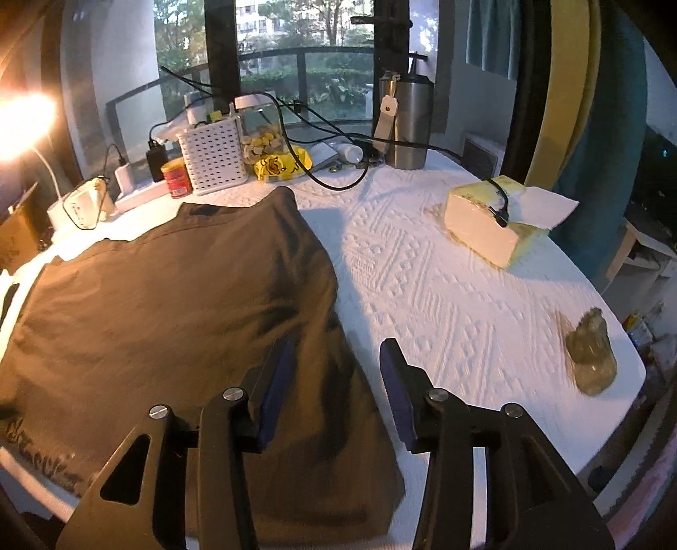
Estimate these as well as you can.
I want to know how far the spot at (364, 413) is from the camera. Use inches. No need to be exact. 5 in
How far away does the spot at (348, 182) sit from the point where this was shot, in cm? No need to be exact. 36 cm
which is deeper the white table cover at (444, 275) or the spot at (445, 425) The white table cover at (444, 275)
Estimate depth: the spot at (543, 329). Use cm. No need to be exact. 16 cm
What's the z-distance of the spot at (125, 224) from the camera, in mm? 335 mm
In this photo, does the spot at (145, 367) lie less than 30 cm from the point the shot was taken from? Yes
